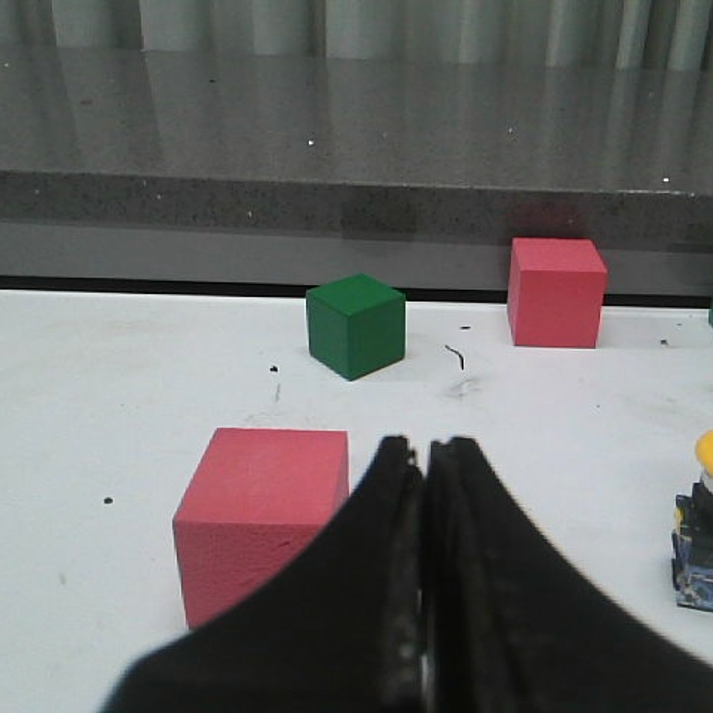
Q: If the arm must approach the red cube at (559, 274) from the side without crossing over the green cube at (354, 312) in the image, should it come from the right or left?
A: right
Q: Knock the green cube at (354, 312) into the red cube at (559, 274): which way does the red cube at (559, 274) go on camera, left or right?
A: right
